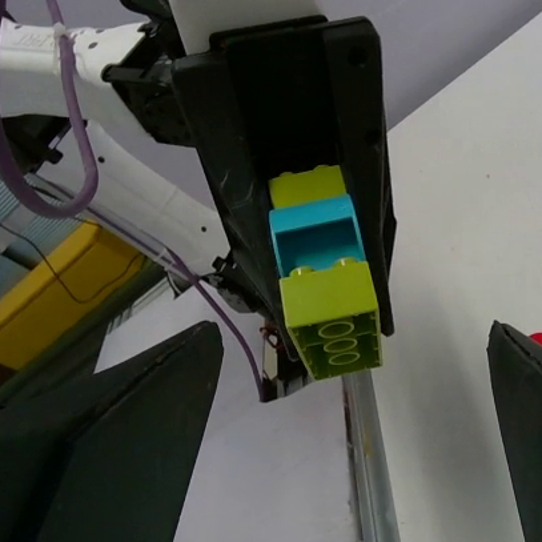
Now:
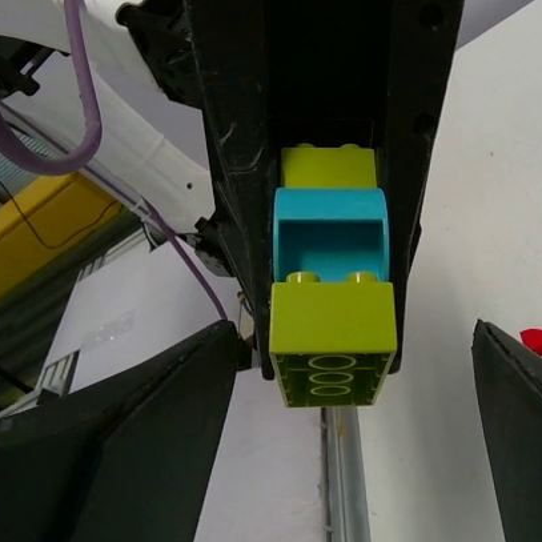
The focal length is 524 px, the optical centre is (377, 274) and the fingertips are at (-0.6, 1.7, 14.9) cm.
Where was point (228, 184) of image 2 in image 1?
[233, 216]
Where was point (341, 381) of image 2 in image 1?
[349, 347]
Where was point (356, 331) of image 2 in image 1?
[347, 299]
